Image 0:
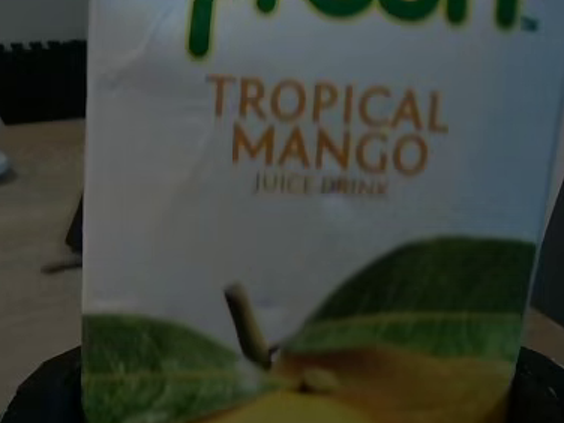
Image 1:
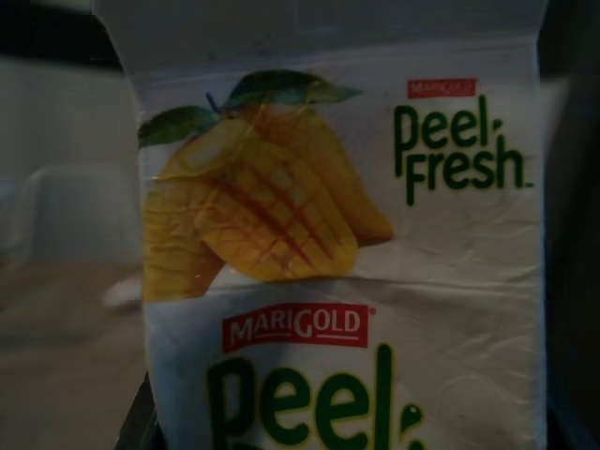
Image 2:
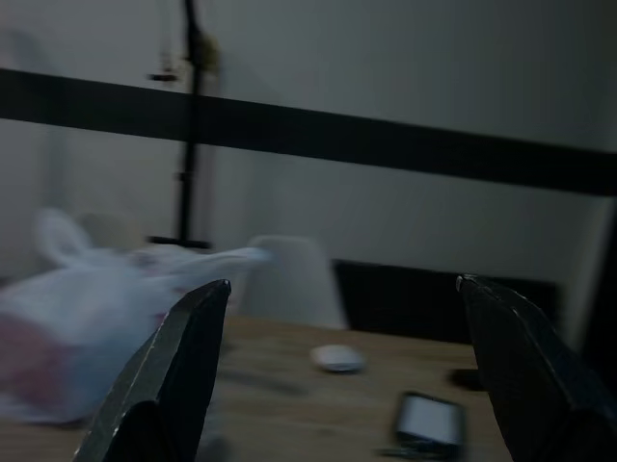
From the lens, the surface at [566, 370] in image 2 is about 0.069 metres away.
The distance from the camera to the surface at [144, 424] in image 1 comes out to 0.064 metres.
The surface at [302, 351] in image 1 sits 0.065 metres from the camera.
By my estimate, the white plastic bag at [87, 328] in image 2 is 0.341 metres from the camera.
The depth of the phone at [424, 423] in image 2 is 0.487 metres.
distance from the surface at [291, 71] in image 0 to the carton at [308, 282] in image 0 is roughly 0.026 metres
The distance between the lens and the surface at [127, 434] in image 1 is 0.067 metres.
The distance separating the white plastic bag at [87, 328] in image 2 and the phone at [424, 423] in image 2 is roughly 0.403 metres.
